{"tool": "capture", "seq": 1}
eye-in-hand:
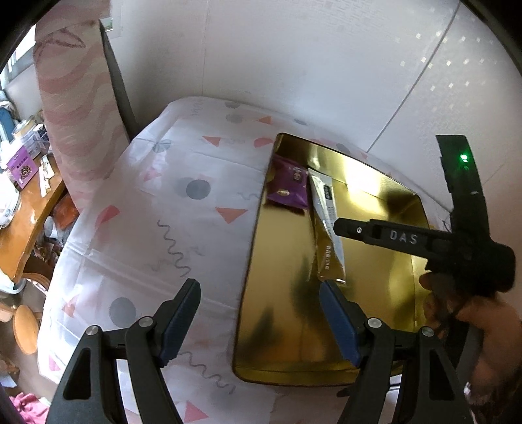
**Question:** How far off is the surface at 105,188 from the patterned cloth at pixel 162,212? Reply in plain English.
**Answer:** Taking depth into account, the patterned cloth at pixel 162,212 and the surface at 105,188 are 10 cm apart.

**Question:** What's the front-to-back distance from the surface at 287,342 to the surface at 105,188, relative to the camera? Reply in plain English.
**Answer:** The surface at 105,188 is more remote from the camera than the surface at 287,342 by 3 cm.

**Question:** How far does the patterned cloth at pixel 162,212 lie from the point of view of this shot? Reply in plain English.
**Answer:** The camera depth at the patterned cloth at pixel 162,212 is 21 cm.

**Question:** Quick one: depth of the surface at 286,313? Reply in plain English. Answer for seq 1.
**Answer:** The distance between the lens and the surface at 286,313 is 19 cm.

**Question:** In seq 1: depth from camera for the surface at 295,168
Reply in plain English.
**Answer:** The surface at 295,168 sits 24 cm from the camera.

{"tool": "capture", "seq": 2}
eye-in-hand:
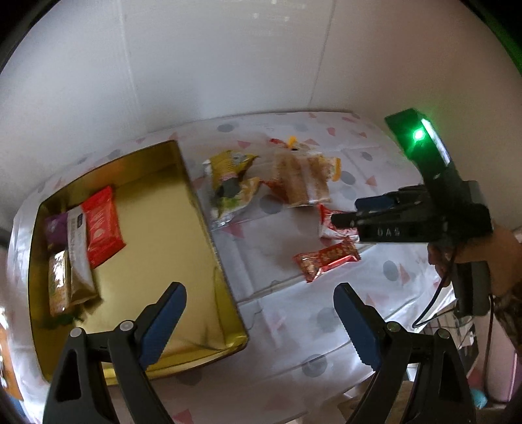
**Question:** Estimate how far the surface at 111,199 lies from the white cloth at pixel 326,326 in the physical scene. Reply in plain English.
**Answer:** Straight-line distance, the white cloth at pixel 326,326 to the surface at 111,199: 33 cm.

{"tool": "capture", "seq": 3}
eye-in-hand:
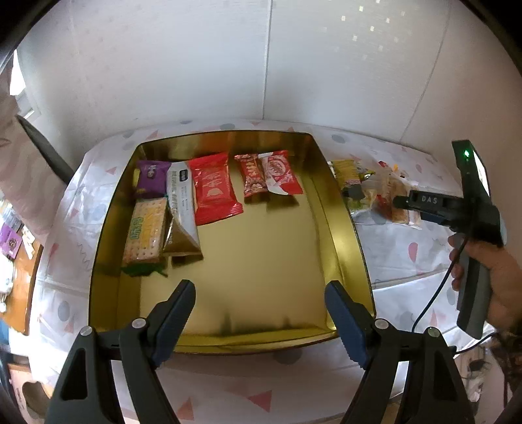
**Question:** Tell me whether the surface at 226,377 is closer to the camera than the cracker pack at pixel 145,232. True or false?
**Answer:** True

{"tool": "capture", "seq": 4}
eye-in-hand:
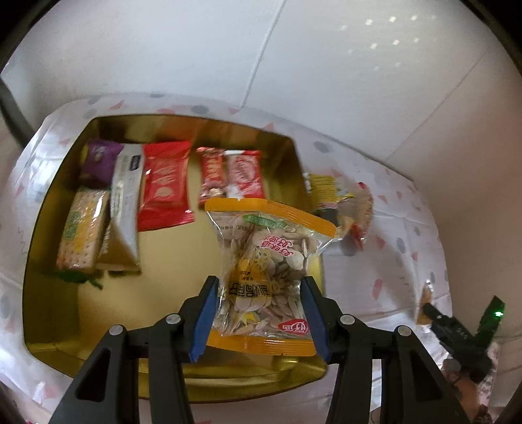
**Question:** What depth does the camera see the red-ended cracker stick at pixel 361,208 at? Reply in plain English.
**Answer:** Seen from the camera, the red-ended cracker stick at pixel 361,208 lies at a depth of 27 cm.

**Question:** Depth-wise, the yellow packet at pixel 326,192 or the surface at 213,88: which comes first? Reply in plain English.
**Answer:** Between the yellow packet at pixel 326,192 and the surface at 213,88, the one that comes first in depth is the yellow packet at pixel 326,192.

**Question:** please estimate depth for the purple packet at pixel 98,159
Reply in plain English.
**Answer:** The purple packet at pixel 98,159 lies at roughly 16 cm from the camera.

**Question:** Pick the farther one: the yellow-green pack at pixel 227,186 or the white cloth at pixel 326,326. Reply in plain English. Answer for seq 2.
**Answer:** Comparing the white cloth at pixel 326,326 and the yellow-green pack at pixel 227,186, the more distant object is the yellow-green pack.

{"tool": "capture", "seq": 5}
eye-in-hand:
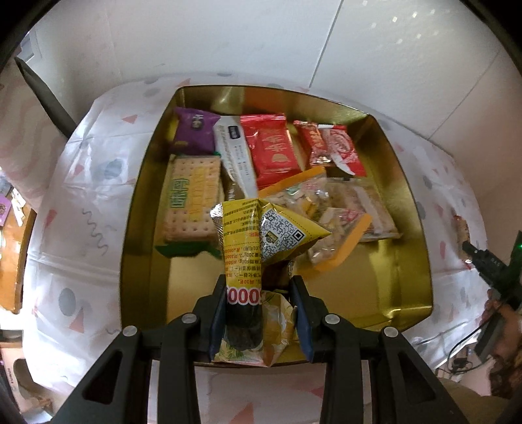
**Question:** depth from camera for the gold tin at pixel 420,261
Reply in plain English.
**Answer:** The camera sees the gold tin at pixel 420,261 at a depth of 16 cm.

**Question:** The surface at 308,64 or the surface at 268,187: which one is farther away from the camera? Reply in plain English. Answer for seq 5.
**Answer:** Depth comparison of the surface at 308,64 and the surface at 268,187: the farther is the surface at 308,64.

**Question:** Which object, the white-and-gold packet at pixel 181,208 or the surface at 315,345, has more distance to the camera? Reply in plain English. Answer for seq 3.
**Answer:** Of the white-and-gold packet at pixel 181,208 and the surface at 315,345, the more remote from the camera is the white-and-gold packet at pixel 181,208.

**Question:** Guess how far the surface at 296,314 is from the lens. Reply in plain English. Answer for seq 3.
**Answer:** The surface at 296,314 sits 19 cm from the camera.

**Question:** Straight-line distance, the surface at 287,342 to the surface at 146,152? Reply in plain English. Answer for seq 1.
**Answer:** Measured in 3D, the distance from the surface at 287,342 to the surface at 146,152 is 30 cm.

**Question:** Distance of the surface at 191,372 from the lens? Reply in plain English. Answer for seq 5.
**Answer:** From the lens, the surface at 191,372 is about 5 cm away.

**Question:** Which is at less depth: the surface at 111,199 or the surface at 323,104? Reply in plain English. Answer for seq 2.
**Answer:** Between the surface at 111,199 and the surface at 323,104, the one that comes first in depth is the surface at 111,199.

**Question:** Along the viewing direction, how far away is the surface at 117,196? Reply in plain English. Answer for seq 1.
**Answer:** The camera sees the surface at 117,196 at a depth of 20 cm.

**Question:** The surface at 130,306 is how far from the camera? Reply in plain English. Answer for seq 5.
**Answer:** In camera coordinates, the surface at 130,306 has a depth of 11 cm.

